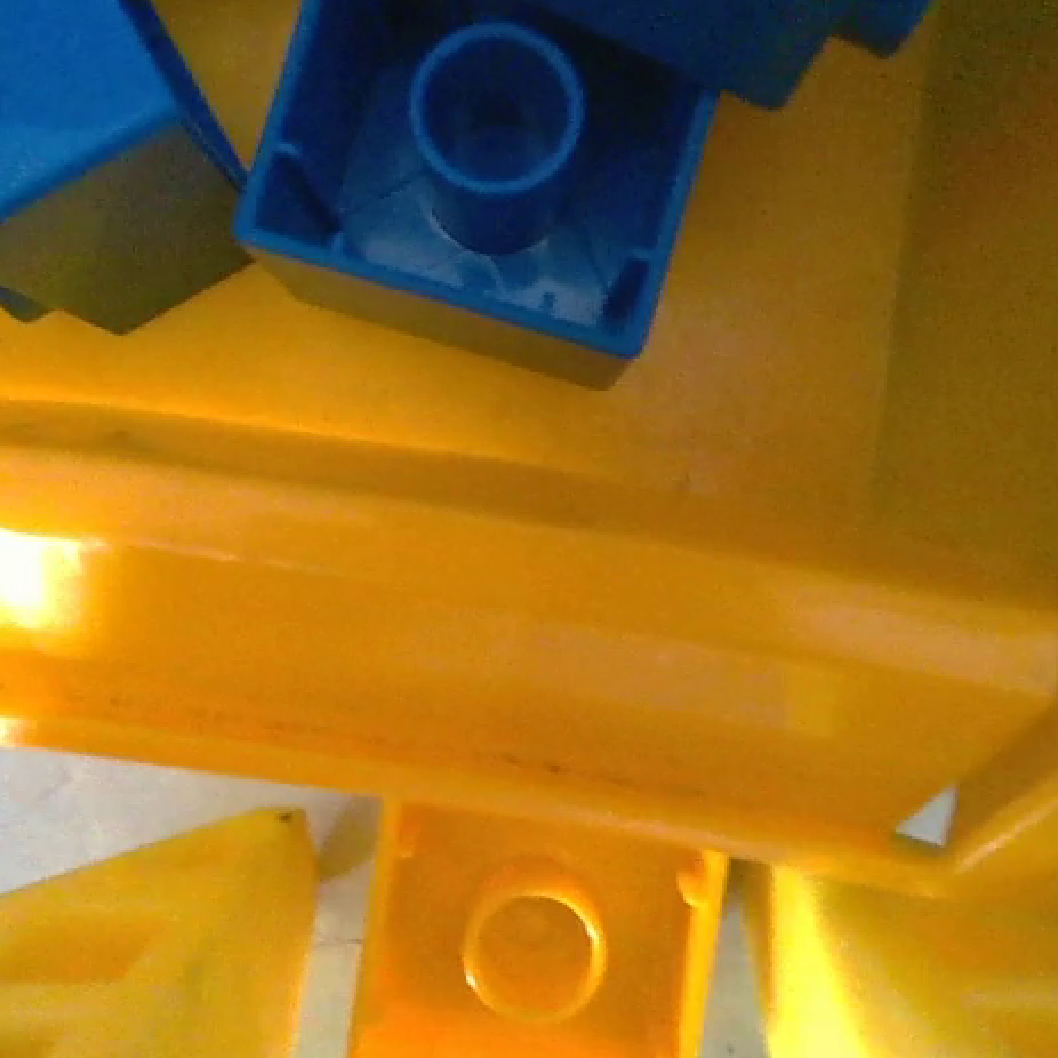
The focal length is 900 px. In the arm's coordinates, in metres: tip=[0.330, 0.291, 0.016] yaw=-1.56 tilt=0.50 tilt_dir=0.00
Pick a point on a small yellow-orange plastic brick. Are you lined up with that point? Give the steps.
Small yellow-orange plastic brick: pixel (533, 949)
Going straight down, the gripper lands at: (524, 851)
Offset right in the image ~ 0.001 m
Offset up in the image ~ -0.006 m
Image right, in the arm's axes = (cos(yaw), sin(yaw)) = (cos(-1.56), sin(-1.56)) = (0.011, -1.000)
Image up, in the arm's axes = (-sin(yaw), cos(yaw)) = (1.000, 0.011)
Move = offset right * image right + offset up * image up = 0.001 * (0.011, -1.000) + (-0.006) * (1.000, 0.011) = (-0.006, -0.001) m
New position = tip + move = (0.330, 0.291) + (-0.006, -0.001) = (0.324, 0.290) m
Length of the move = sqrt((-0.006)**2 + (-0.001)**2) = 0.006 m
Lined up (within 0.02 m)? 0.006 < 0.02, so yes
